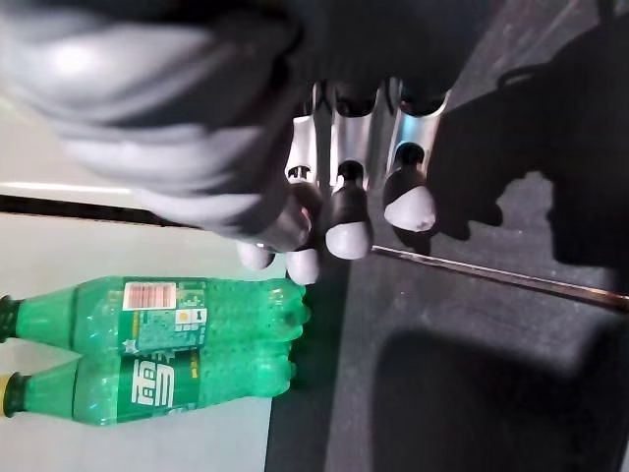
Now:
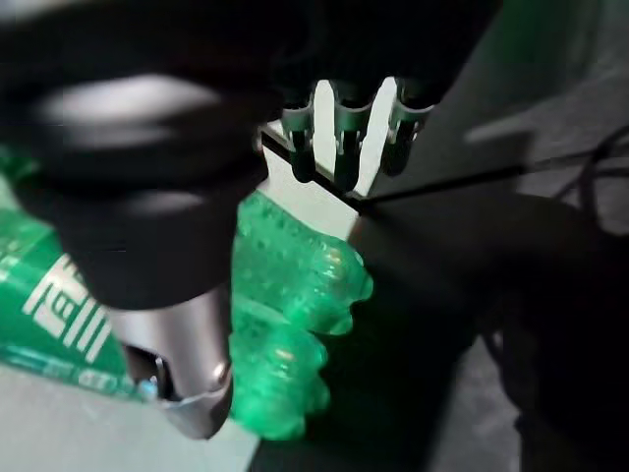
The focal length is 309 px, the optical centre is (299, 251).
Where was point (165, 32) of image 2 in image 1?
on the gripper
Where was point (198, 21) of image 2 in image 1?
on the gripper
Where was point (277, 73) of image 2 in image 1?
on the gripper
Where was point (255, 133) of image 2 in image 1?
on the gripper
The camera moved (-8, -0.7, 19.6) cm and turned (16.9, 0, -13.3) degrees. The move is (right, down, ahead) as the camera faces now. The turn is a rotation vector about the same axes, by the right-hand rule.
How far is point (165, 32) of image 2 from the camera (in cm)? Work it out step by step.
In image 1: it moves with the camera, so can't triangulate
Depth by eye ~ 3.9 cm
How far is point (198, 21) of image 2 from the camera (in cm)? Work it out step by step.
In image 1: it moves with the camera, so can't triangulate
Depth by eye ~ 4.0 cm
